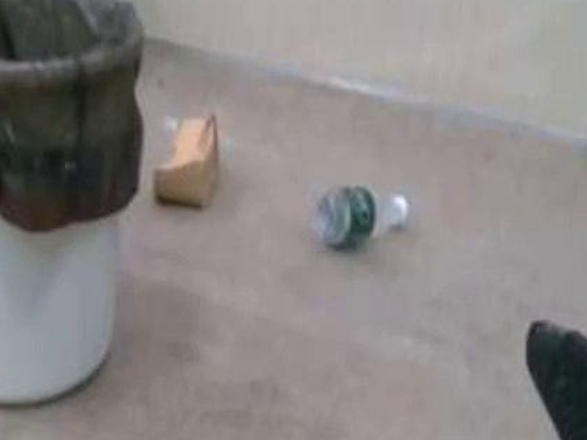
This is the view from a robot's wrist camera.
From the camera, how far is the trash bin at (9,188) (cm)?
54.2 cm
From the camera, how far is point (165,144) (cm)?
122.1 cm
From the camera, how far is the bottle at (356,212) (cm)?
100.8 cm
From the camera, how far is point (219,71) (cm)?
162.9 cm
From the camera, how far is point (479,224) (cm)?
114.9 cm
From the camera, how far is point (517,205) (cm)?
123.7 cm
